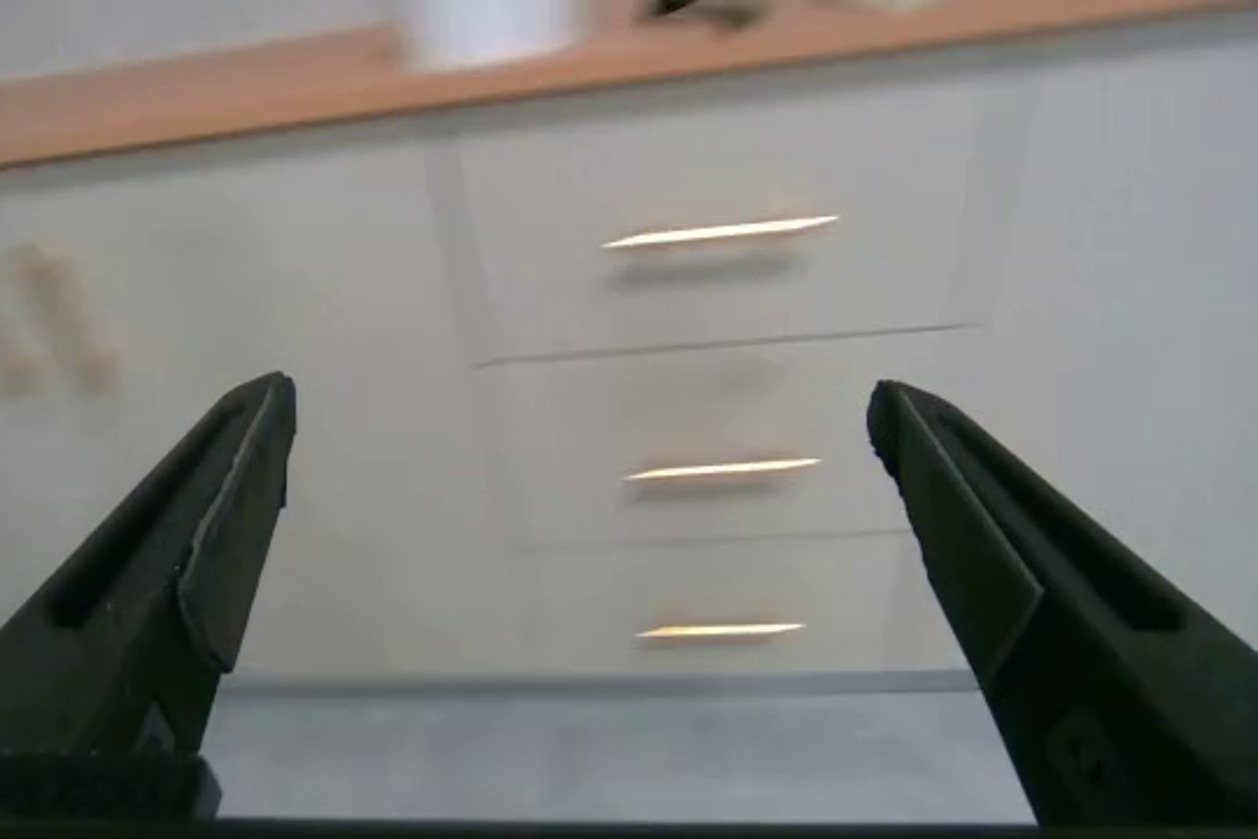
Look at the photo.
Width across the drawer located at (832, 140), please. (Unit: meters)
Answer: 0.212 m
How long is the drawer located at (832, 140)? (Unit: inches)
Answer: 14.8 in
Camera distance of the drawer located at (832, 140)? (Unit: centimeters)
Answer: 55.7 cm
